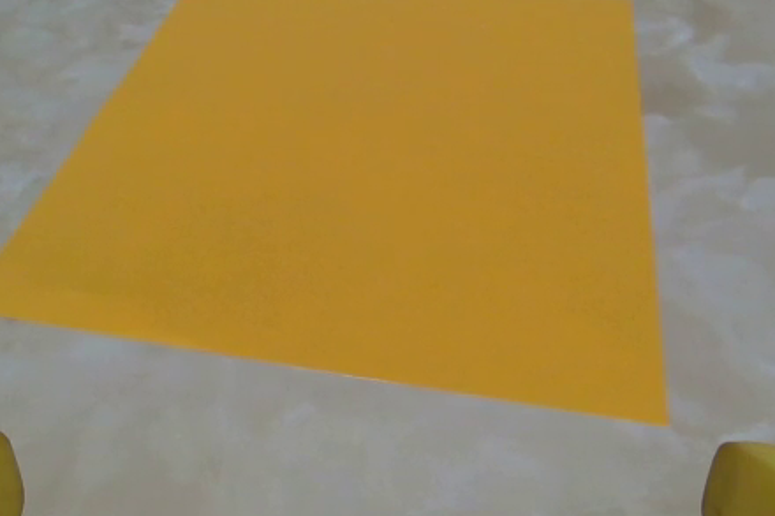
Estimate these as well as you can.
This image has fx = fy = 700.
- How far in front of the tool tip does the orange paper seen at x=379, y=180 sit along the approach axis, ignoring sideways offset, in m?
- 0.142 metres
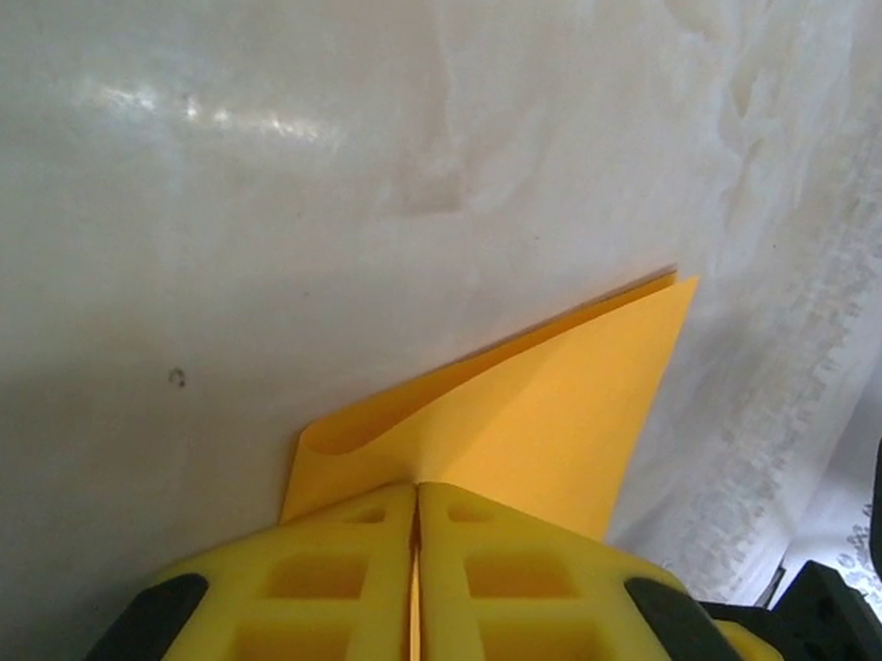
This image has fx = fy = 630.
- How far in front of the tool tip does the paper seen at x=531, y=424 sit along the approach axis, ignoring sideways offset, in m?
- 0.022 metres
